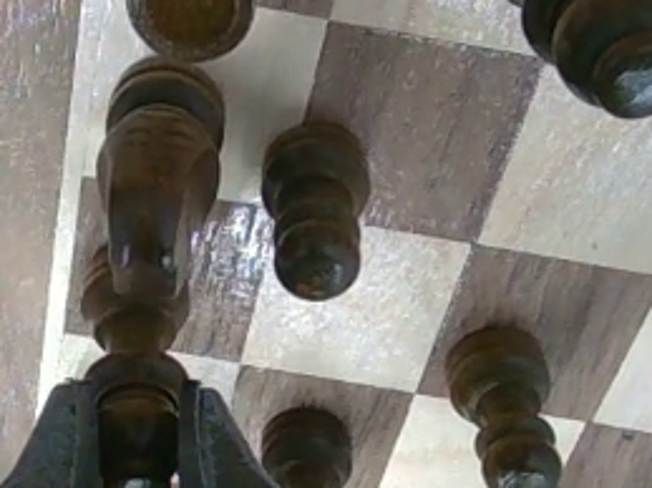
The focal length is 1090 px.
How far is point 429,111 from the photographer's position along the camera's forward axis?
156mm

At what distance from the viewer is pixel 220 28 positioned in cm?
11.4

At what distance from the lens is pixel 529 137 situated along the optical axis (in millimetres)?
159

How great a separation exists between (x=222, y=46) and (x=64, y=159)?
0.05 meters

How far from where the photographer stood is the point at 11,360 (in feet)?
0.58

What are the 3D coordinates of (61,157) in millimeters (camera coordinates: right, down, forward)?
(-39, -13, 156)

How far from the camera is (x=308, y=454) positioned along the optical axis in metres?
0.18

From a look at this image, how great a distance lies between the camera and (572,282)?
0.568ft

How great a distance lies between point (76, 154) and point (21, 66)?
0.60 inches

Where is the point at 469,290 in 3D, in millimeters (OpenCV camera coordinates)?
(21, 7, 173)

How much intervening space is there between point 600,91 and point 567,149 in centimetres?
5.1

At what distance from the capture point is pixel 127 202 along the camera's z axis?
12.6 centimetres

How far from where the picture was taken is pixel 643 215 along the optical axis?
0.17 metres

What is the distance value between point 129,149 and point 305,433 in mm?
68

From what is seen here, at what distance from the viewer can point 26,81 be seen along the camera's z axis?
0.15 m

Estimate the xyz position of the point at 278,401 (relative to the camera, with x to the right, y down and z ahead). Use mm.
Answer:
(-9, 27, 185)
